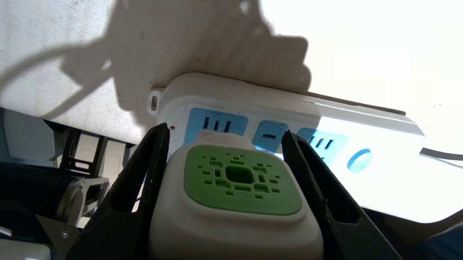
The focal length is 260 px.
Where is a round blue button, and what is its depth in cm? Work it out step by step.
Location: (361, 159)
Endpoints: (350, 170), (370, 150)
Span in pixels = √((370 − 350)² + (170 − 150)²) = 28 px
True span ≈ 1.9 cm
Distance = focal length × true span / span in pixels = 260 × 1.9 / 28 = 17.6 cm
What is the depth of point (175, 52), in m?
0.168
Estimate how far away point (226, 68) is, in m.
0.173
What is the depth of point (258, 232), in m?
0.071
